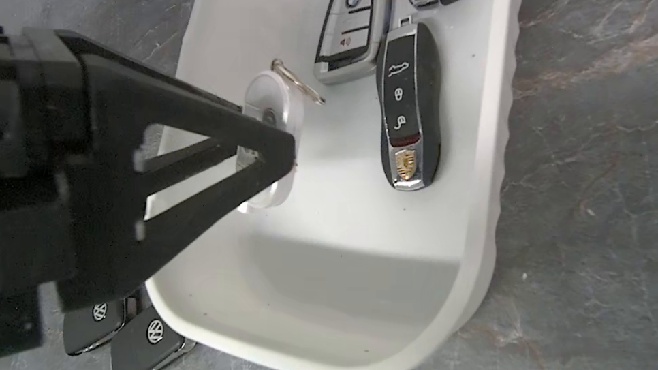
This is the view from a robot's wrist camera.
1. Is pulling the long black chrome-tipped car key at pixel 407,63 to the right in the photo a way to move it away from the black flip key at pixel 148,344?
Yes
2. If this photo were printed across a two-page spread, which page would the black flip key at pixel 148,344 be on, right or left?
Left
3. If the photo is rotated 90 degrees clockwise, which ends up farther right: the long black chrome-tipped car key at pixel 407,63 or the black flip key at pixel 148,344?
The long black chrome-tipped car key
